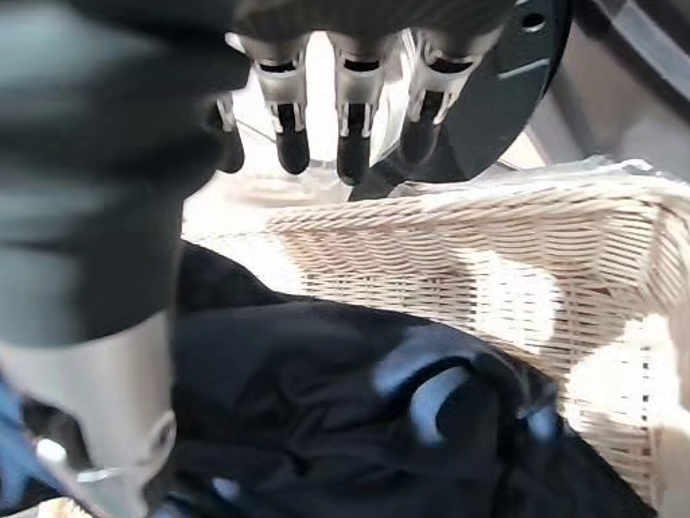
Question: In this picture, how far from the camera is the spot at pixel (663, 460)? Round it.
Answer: Its depth is about 23 cm.

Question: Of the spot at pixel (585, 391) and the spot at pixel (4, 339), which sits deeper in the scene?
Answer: The spot at pixel (585, 391) is further.

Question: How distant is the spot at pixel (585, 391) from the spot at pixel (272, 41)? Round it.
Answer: Around 26 cm.

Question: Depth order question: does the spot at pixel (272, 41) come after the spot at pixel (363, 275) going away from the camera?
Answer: no

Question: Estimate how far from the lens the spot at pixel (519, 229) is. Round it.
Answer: Its depth is about 26 cm.

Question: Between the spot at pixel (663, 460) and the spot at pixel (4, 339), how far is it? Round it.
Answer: About 29 cm apart.

